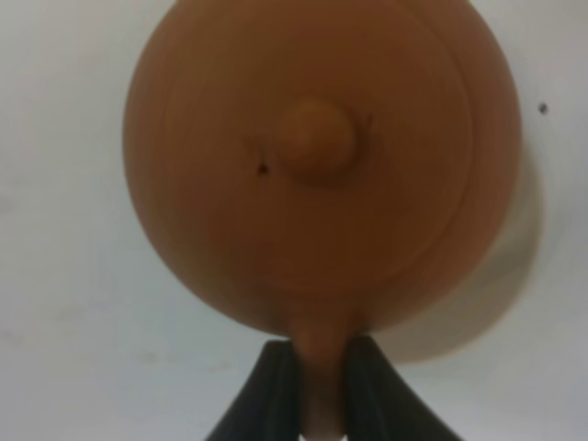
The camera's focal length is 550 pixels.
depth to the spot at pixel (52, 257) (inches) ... 9
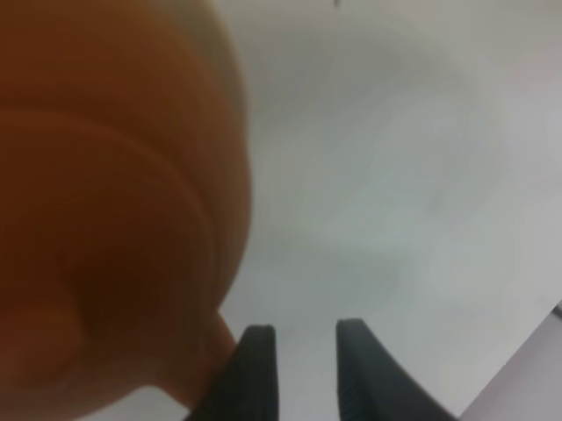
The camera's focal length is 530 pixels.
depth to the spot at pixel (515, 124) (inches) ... 8
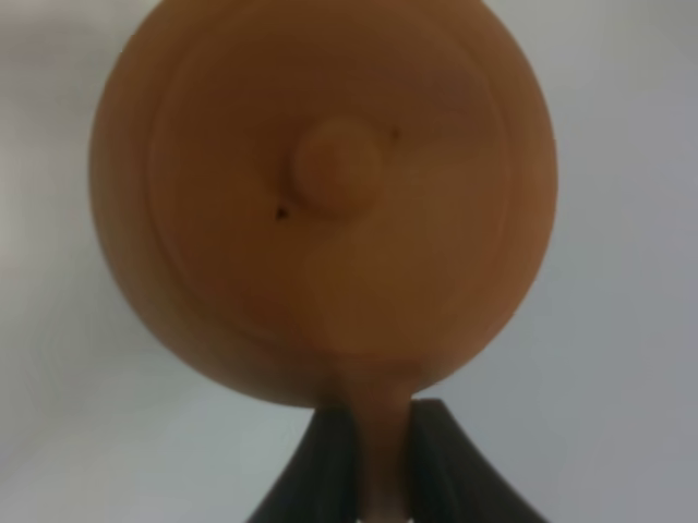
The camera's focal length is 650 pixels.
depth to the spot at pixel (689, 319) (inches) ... 13
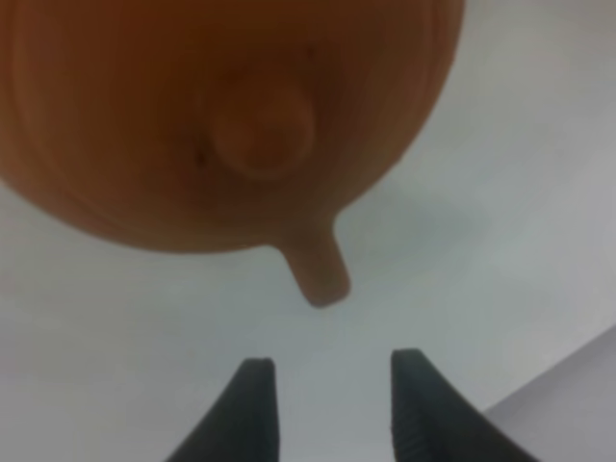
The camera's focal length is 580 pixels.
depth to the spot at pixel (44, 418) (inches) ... 8
